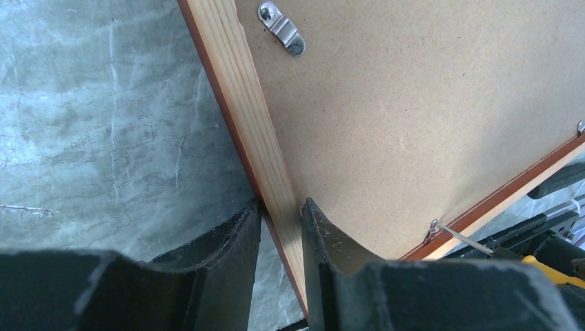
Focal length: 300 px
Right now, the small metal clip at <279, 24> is 8.1 cm from the gripper tips.
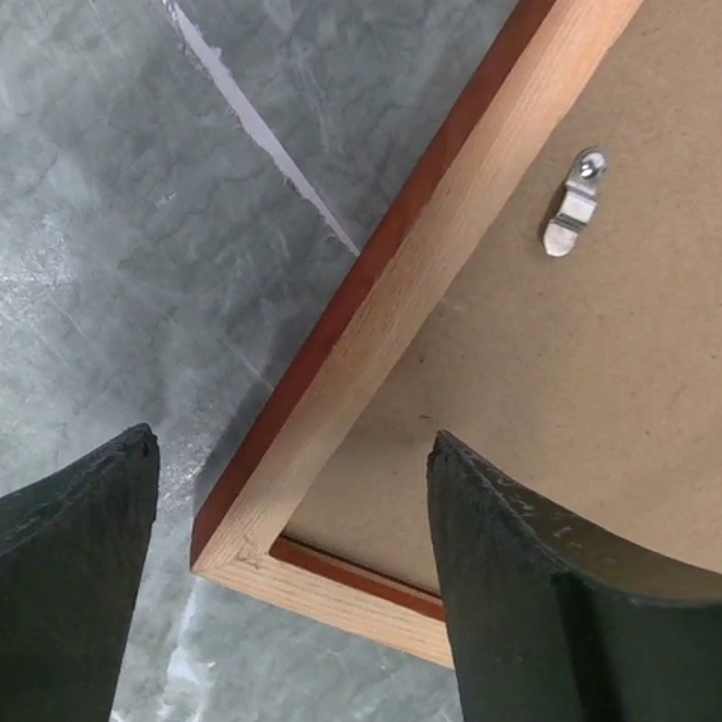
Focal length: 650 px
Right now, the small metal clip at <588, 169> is 8.7 cm from the gripper tips.
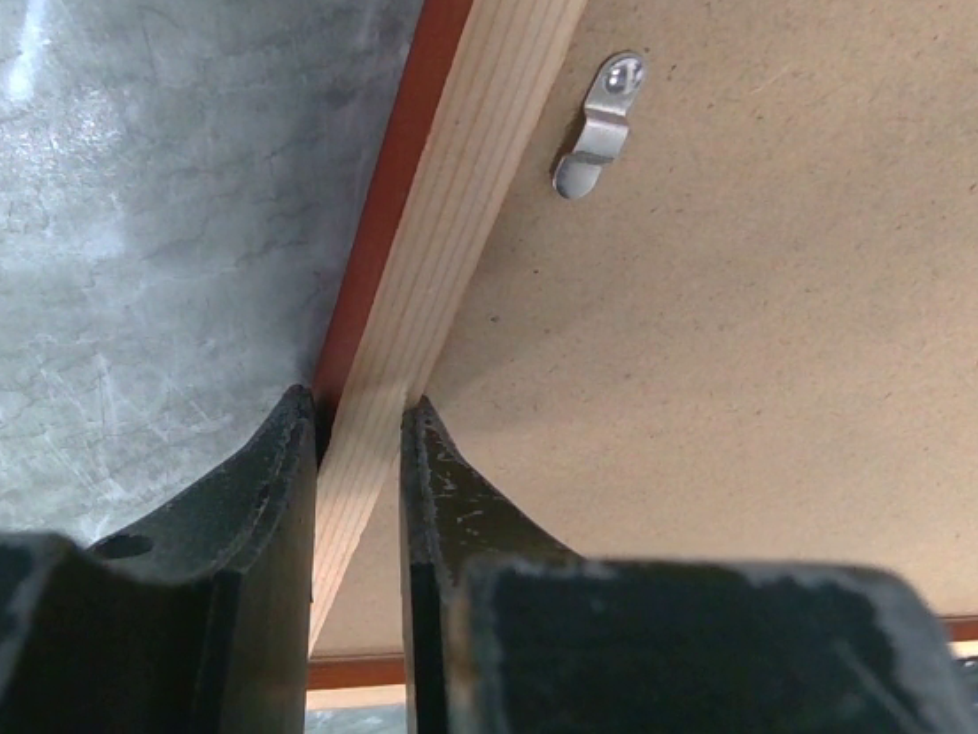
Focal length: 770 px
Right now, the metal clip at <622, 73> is 7.6 cm from the gripper tips.
